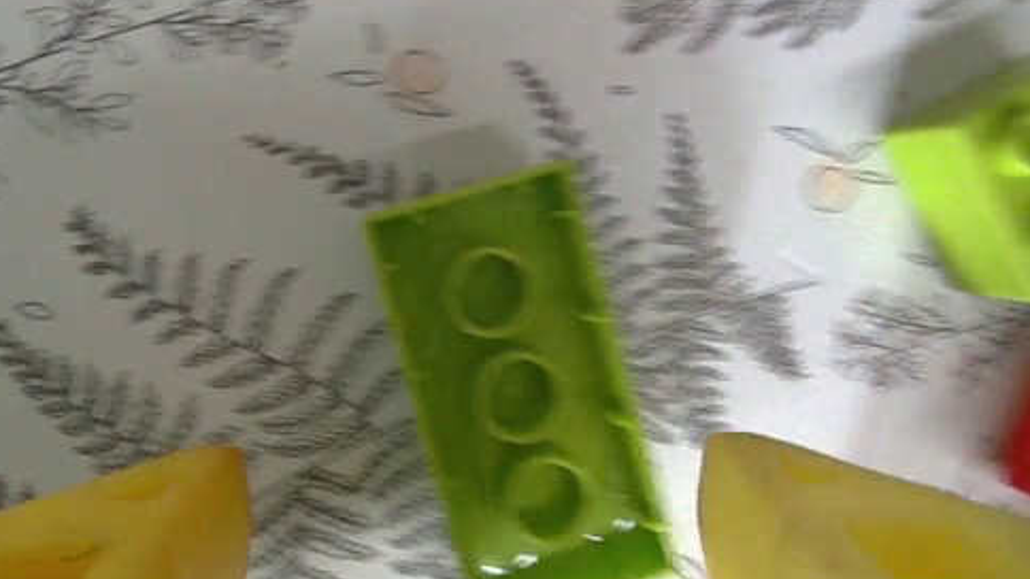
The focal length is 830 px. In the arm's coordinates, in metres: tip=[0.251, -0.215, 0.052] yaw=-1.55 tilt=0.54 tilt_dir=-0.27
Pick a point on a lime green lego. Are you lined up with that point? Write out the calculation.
Lime green lego: at (496, 299)
Going straight down, the gripper lands at: (440, 425)
Gap right in the picture ≈ 0.008 m
Gap up in the picture ≈ 0.019 m
Picture right, in the arm's axes = (cos(yaw), sin(yaw)) = (cos(-1.55), sin(-1.55)) = (0.021, -1.000)
Picture up, in the arm's axes = (-sin(yaw), cos(yaw)) = (1.000, 0.021)
Move = gap right × picture right + gap up × picture up = 0.008 × (0.021, -1.000) + 0.019 × (1.000, 0.021) = (0.019, -0.008) m
New position = tip + move = (0.251, -0.215) + (0.019, -0.008) = (0.270, -0.223) m
Distance to move = √(0.019² + (-0.008)²) = 0.021 m
Lined up (within 0.02 m)? 0.021 ≥ 0.02, so no
